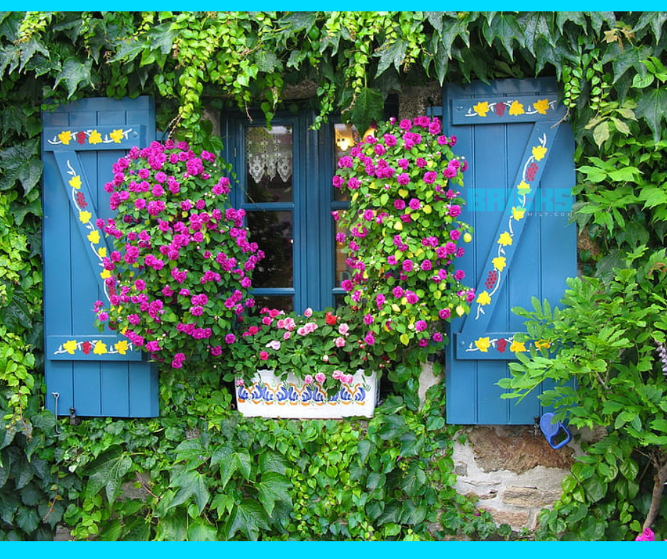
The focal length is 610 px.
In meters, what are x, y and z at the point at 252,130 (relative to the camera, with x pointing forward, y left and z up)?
(3.32, 0.44, 0.82)

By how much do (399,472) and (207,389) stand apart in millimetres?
1040

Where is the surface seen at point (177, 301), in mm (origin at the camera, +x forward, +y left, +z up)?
(2803, 717, -103)

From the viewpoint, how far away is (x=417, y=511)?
2834 millimetres

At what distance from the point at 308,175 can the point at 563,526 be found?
2128 mm

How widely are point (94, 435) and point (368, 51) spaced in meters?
2.28

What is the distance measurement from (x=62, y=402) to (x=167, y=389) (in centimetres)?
55

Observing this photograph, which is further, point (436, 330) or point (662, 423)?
point (436, 330)

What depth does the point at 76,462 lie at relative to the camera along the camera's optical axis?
297cm

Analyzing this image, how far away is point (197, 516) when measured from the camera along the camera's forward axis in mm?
2715

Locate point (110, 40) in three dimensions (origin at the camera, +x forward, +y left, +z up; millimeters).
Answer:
(2900, 1064, 1141)

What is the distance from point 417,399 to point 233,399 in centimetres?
98

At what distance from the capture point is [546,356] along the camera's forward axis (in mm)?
2688

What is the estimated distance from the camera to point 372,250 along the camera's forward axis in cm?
274

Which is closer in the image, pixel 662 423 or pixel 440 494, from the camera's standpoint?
pixel 662 423

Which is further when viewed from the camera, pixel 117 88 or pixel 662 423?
pixel 117 88

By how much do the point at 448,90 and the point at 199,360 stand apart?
69.8 inches

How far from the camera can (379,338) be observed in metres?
2.79

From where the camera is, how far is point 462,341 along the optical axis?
9.50 ft

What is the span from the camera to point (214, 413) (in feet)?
10.0

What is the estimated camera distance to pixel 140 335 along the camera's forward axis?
2803 mm
